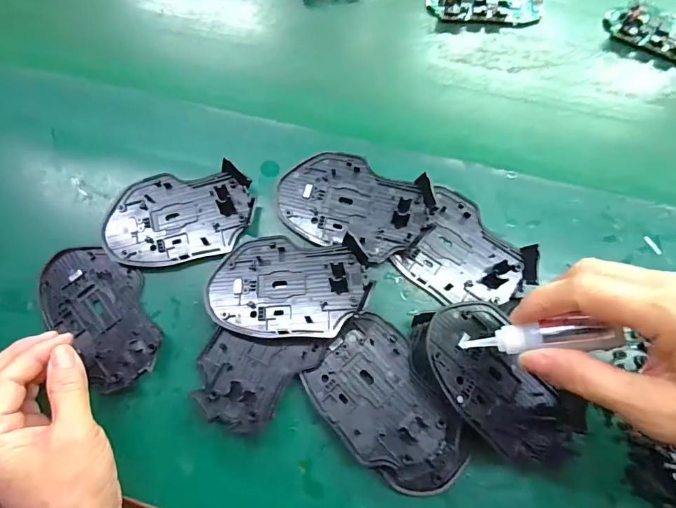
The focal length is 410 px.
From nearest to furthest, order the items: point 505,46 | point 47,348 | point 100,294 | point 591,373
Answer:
point 591,373 → point 47,348 → point 100,294 → point 505,46

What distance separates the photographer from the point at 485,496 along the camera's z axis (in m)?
0.265

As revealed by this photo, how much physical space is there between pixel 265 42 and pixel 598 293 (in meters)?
0.335

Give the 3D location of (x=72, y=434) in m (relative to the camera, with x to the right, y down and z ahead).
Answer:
(-0.149, 0.101, 0.214)

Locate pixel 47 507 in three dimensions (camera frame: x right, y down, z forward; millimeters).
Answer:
(-155, 135, 200)

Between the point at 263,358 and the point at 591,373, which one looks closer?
the point at 591,373

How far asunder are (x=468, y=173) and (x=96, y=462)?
316 millimetres

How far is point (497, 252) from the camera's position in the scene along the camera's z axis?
311mm

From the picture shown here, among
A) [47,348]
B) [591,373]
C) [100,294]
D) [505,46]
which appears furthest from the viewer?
[505,46]

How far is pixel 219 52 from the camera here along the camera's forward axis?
0.375m

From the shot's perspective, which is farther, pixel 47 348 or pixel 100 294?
pixel 100 294

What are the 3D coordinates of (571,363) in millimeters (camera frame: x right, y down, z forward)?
(118, 57, 221)

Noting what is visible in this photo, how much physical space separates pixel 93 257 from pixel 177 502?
0.181 meters

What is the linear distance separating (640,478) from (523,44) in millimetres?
342

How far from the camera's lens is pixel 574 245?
32.0 centimetres

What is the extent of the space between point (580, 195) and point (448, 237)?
10.6 cm

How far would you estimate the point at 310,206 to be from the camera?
31.2 cm

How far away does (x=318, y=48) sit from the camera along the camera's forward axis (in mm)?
386

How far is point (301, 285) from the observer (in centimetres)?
28.7

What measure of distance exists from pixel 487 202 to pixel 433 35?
6.62 inches

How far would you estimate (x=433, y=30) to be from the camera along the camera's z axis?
1.264ft

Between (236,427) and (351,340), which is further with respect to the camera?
(351,340)

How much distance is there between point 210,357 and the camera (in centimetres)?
27.6
